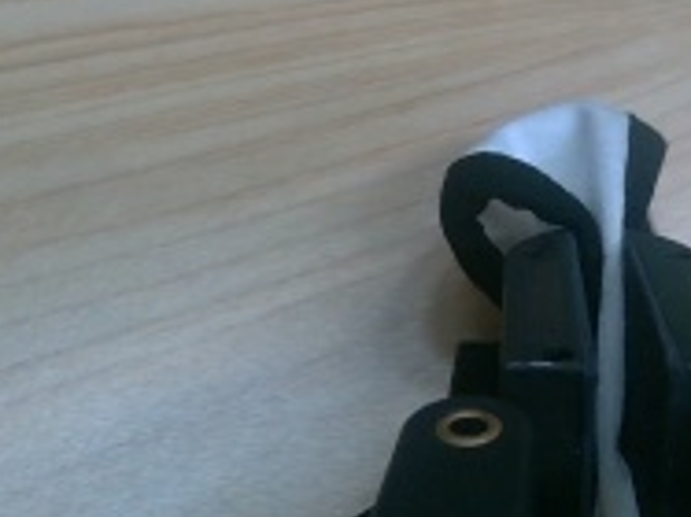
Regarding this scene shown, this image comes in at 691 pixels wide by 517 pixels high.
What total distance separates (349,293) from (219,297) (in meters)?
0.02

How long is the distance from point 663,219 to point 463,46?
0.164ft

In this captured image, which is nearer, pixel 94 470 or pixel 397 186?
pixel 94 470

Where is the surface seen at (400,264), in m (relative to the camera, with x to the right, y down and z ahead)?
(0.009, 0.001, 0.129)

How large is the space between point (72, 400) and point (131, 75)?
0.06 meters

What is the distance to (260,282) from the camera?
0.417 ft

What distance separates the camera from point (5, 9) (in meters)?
0.15

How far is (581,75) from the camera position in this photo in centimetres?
14.8

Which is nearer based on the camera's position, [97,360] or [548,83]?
[97,360]

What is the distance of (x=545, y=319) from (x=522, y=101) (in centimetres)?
7.5

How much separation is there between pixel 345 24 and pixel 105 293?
65 millimetres

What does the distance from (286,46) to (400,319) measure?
56mm

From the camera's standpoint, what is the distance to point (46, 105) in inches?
5.55

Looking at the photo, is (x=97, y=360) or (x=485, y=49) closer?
(x=97, y=360)

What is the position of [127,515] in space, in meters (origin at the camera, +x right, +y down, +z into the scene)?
(-0.027, 0.033, 0.112)

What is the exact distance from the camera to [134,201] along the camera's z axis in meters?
0.13

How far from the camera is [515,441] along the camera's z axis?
64 millimetres

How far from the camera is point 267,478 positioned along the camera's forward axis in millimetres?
114

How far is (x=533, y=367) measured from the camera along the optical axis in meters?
0.07

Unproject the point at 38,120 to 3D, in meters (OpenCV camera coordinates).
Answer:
(-0.047, -0.022, 0.139)

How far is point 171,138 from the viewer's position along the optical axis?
13.9 cm
